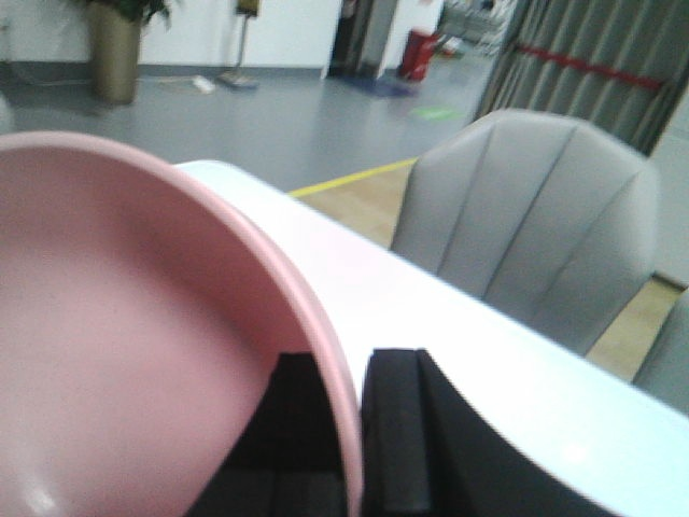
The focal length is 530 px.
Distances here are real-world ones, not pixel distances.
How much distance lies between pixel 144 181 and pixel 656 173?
3.575 feet

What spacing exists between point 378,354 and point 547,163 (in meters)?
1.063

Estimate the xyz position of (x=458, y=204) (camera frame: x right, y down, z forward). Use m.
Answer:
(0.244, -0.087, 1.113)

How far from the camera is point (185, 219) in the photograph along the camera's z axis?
12.3 centimetres

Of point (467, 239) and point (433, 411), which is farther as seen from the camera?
point (467, 239)

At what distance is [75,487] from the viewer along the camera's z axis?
0.485 ft

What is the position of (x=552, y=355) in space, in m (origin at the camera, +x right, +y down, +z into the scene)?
(0.243, 0.127, 0.615)

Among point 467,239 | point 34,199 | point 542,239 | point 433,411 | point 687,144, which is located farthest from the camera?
point 687,144

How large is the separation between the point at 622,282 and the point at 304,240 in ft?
1.883

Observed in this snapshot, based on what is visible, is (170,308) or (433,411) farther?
(170,308)

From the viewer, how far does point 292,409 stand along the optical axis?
0.090 metres

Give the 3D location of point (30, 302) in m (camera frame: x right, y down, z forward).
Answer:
(-0.082, 0.015, 0.142)

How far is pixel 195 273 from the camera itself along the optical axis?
137 mm

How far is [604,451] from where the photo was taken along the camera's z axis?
502 millimetres

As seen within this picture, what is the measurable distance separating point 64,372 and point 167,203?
0.063 metres

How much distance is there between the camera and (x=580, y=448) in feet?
1.634

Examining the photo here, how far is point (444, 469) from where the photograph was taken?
75 mm

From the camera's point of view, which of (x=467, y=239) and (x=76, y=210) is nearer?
(x=76, y=210)

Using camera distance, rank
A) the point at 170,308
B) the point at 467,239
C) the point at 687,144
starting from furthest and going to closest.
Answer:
1. the point at 687,144
2. the point at 467,239
3. the point at 170,308

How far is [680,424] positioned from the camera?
1.857ft

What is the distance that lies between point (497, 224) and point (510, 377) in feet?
1.963

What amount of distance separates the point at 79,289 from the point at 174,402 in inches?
1.56

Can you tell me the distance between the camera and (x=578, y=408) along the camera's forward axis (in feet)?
1.795
